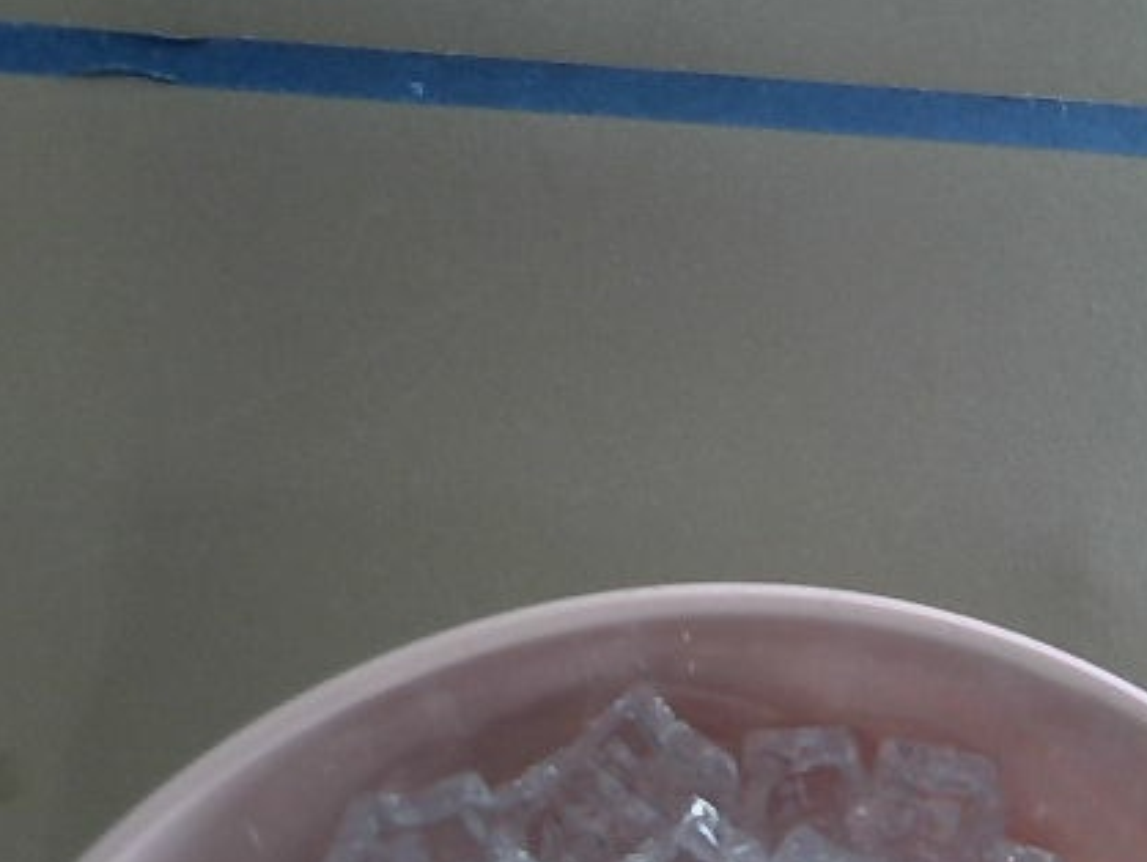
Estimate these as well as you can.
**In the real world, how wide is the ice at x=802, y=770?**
I'd estimate 1.9 centimetres.

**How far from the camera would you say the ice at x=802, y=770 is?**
20.4 centimetres.

